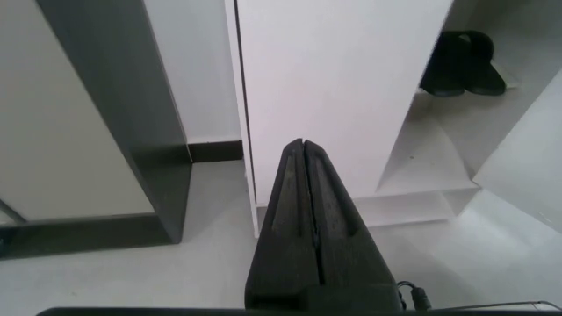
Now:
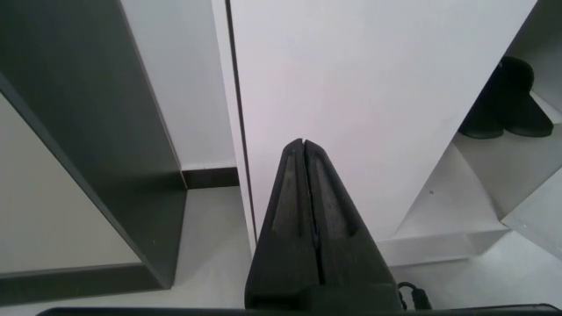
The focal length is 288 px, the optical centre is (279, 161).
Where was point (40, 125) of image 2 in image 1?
[83, 73]
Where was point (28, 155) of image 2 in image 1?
[71, 101]
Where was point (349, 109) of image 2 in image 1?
[327, 61]
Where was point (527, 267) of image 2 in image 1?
[500, 226]
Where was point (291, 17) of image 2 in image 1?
out of view
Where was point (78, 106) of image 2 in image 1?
[108, 66]
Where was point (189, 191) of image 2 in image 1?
[194, 165]
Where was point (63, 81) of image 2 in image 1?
[98, 43]
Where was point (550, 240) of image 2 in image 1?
[511, 192]
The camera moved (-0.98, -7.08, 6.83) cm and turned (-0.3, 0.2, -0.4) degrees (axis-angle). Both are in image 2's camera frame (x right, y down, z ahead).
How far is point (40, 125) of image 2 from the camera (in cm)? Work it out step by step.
Match in image 1: (83, 73)
Lens distortion: small
Without the rotation = (83, 73) rotated by (0.3, -0.2, 0.4) degrees = (82, 70)
Shift in y = 70 − 125 = -55 px
Pixels from centre = 70 − 161 = -91 px
Depth = (focal length × move down − pixels from centre × move ahead) / shift = (288 × (-7.08) − (-91) × 6.83) / (-55) = (-2039.04 − (-621.53)) / (-55) = -1417.51 / (-55) = 25.8 cm
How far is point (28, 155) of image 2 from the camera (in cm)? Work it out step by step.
Match in image 1: (71, 101)
Lens distortion: small
Without the rotation = (71, 101) rotated by (0.3, -0.2, 0.4) degrees = (70, 98)
Shift in y = 98 − 155 = -57 px
Pixels from centre = 98 − 161 = -63 px
Depth = (focal length × move down − pixels from centre × move ahead) / shift = (288 × (-7.08) − (-63) × 6.83) / (-57) = (-2039.04 − (-430.29)) / (-57) = -1608.75 / (-57) = 28.2 cm
